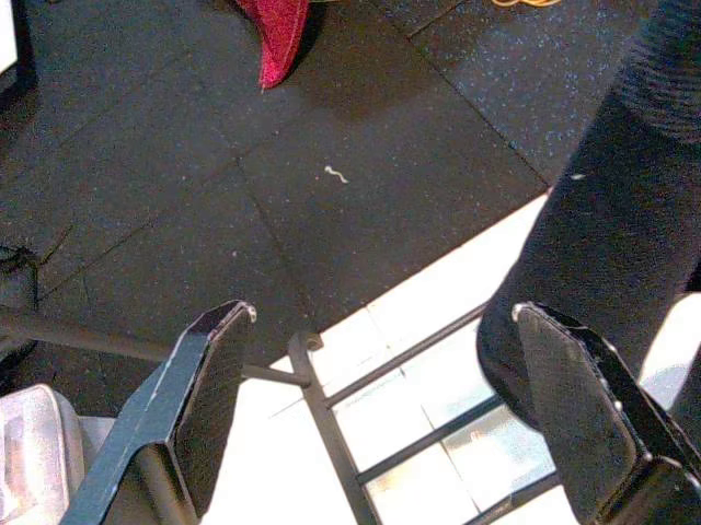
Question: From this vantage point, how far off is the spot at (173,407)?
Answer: 0.072m

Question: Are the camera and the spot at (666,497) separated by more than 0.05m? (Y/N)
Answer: Y

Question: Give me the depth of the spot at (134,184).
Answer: 1.063m

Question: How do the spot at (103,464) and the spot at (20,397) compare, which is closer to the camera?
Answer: the spot at (103,464)

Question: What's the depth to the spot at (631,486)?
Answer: 0.068m

